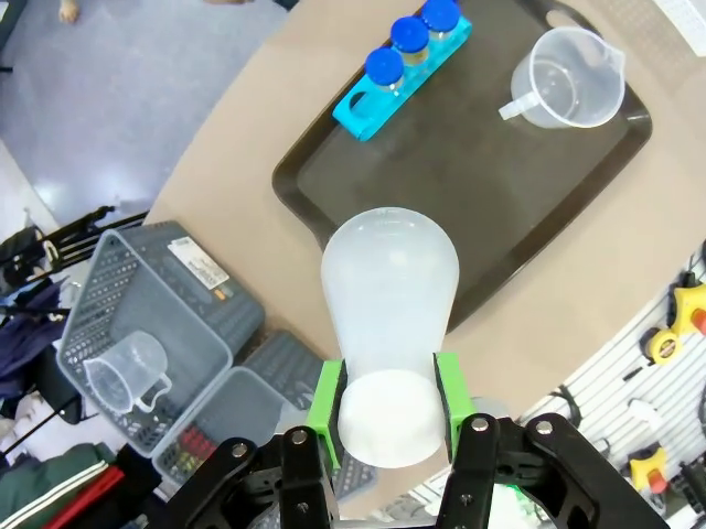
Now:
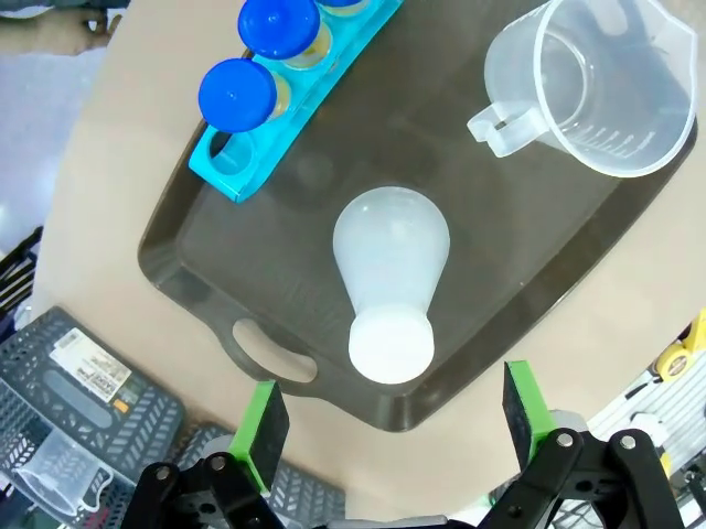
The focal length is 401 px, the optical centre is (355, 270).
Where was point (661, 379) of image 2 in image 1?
[653, 362]
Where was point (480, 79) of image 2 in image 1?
[508, 88]
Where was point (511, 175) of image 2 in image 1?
[524, 152]
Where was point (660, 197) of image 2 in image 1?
[631, 178]
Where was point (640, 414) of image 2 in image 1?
[636, 401]
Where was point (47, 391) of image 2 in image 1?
[164, 268]
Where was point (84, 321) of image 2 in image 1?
[195, 233]
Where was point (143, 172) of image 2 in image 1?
[283, 122]
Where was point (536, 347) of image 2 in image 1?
[543, 282]
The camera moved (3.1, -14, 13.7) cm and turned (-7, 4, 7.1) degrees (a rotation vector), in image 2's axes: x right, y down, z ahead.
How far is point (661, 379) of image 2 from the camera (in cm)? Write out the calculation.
Same point in image 1: (653, 362)
Lens distortion: too large to triangulate
Estimated depth ≈ 46.9 cm
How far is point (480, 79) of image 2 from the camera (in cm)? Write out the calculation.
Same point in image 1: (508, 88)
Lens distortion: too large to triangulate
Estimated depth ≈ 24.2 cm
